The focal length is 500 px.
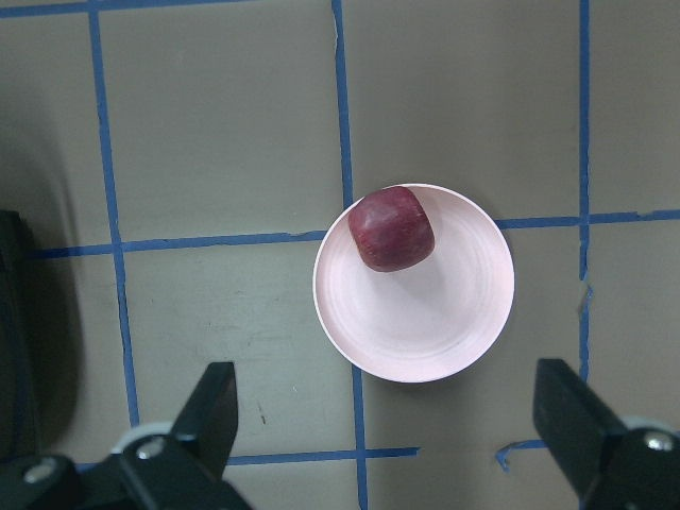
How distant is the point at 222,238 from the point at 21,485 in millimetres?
431

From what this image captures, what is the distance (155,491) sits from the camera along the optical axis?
0.084 metres

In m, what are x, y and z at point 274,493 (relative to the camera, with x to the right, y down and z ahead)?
(-0.081, 0.262, 0.541)

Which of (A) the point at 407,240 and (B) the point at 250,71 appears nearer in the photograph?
(A) the point at 407,240

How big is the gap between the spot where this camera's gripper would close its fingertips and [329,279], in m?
0.342

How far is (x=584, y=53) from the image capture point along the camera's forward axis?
490 mm

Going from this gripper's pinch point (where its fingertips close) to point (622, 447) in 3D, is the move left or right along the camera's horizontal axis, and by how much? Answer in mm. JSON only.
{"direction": "right", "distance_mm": 45}

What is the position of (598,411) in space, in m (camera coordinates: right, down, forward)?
(0.057, 0.036, 0.114)

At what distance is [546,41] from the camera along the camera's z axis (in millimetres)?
489

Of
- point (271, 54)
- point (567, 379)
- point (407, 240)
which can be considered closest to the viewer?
point (567, 379)

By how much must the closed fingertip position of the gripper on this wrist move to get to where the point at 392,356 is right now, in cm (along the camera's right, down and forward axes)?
(3.4, 6.8, 35.2)

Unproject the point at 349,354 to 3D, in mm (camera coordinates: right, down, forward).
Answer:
(0, 101, 496)

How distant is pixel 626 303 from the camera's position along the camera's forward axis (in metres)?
0.519

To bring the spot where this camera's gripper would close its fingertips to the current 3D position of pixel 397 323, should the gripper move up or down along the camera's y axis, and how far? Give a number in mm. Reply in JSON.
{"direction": "down", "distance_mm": 34}

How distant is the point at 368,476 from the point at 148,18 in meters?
0.522

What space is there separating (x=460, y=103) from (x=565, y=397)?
41.7 cm

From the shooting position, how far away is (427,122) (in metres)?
0.497

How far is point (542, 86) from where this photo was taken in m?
0.493

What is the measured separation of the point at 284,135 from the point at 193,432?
42.0 cm

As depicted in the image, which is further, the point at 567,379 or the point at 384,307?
the point at 384,307

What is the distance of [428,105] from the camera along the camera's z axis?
1.624 feet

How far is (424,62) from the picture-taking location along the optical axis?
1.608ft

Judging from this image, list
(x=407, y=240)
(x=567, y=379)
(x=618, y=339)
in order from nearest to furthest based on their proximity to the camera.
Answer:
1. (x=567, y=379)
2. (x=407, y=240)
3. (x=618, y=339)

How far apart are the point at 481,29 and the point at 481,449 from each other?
17.15 inches

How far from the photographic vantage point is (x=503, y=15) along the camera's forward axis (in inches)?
19.11

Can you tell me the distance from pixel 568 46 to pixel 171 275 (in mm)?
461

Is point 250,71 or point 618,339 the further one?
point 618,339
